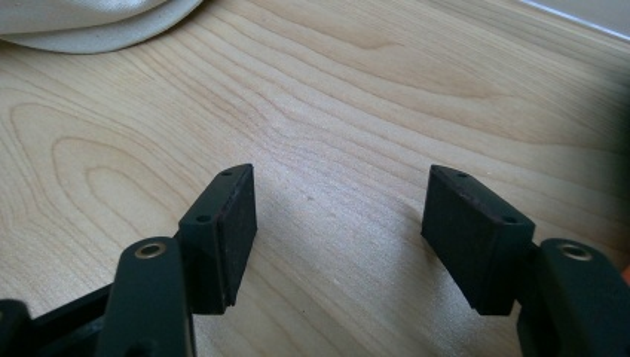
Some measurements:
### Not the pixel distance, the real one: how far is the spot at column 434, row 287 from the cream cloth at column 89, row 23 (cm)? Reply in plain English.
Measured point to point, the spot at column 434, row 287 and the cream cloth at column 89, row 23 are 18.7cm apart.

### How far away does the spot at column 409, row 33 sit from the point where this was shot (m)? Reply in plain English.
The spot at column 409, row 33 lies at roughly 0.155m from the camera.

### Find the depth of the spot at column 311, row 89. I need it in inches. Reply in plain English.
The distance between the lens and the spot at column 311, row 89 is 5.4in.

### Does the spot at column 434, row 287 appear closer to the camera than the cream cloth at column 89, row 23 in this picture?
yep

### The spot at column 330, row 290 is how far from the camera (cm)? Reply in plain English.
The spot at column 330, row 290 sits 9.8cm from the camera.

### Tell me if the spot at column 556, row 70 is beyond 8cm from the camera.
yep

